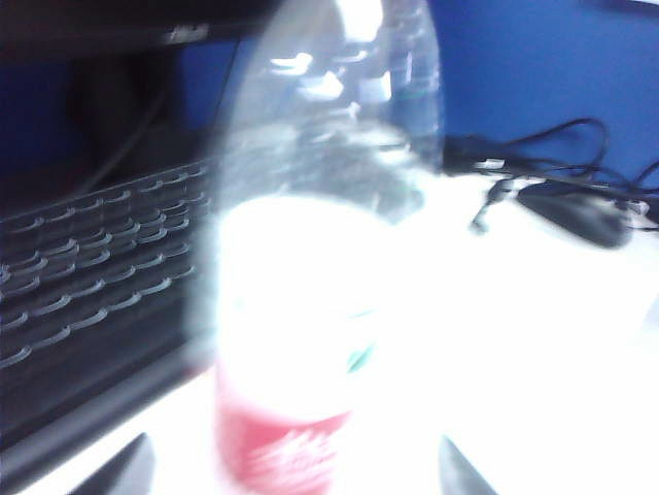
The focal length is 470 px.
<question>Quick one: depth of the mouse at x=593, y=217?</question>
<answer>Close to 16.7 inches.</answer>
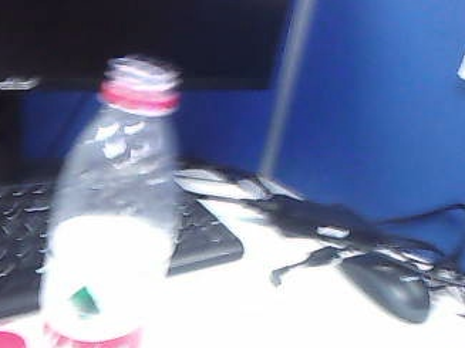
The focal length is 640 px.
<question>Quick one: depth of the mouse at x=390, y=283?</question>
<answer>Close to 23.5 inches.</answer>
